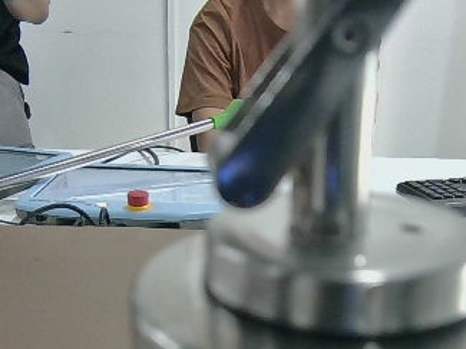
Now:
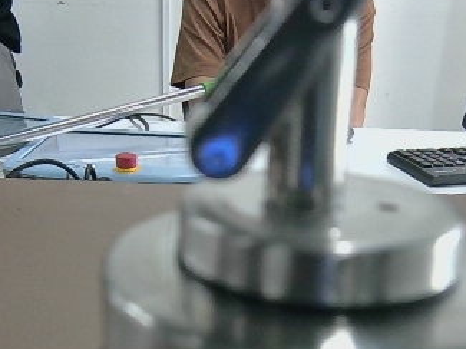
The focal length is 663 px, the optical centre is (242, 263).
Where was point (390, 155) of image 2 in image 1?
[399, 187]
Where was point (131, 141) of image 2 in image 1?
[141, 176]
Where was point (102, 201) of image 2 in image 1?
[118, 247]
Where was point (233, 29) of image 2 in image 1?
[239, 60]
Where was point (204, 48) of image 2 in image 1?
[210, 79]
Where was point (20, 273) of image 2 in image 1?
[41, 330]
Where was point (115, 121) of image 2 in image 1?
[125, 154]
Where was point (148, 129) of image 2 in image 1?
[158, 163]
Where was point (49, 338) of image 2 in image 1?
out of view
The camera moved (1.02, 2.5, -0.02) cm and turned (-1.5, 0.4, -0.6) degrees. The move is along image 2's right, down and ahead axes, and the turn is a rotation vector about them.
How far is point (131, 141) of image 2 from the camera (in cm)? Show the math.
Same point in image 1: (141, 176)
Lens distortion: small
With the camera's turn undone = (141, 176) rotated by (1.5, -0.4, 0.6) degrees = (137, 157)
Shift in y = 157 - 141 = 16 px
Pixels from centre = 157 - 263 = -106 px
Depth = (focal length * move down - pixels from centre * move ahead) / shift = (663 * 2.5 - (-106) * (-0.02)) / 16 = (1657.5 - 2.12) / 16 = 1655.38 / 16 = 103.5 cm
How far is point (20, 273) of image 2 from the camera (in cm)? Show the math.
Same point in image 1: (41, 330)
Lens distortion: small
With the camera's turn undone = (41, 330) rotated by (1.5, -0.4, 0.6) degrees = (36, 311)
Shift in y = 311 - 273 = 38 px
Pixels from centre = 311 - 263 = 48 px
Depth = (focal length * move down - pixels from centre * move ahead) / shift = (663 * 2.5 - 48 * (-0.02)) / 38 = (1657.5 - (-0.96)) / 38 = 1658.46 / 38 = 43.6 cm
